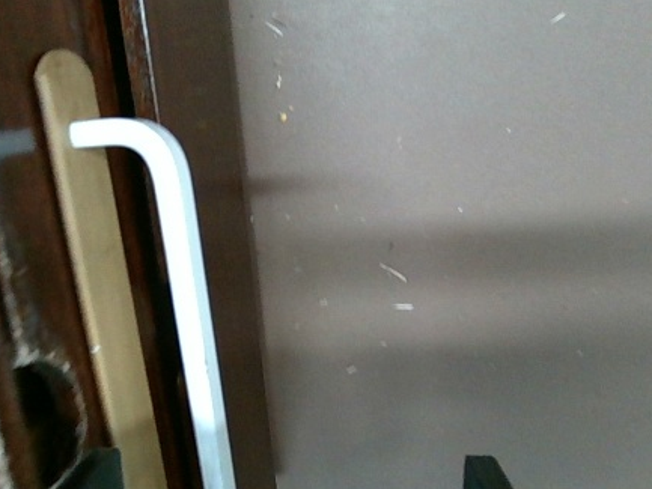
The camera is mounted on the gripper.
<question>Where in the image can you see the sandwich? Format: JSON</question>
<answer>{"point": null}</answer>
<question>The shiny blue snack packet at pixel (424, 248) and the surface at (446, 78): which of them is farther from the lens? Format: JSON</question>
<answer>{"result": null}</answer>
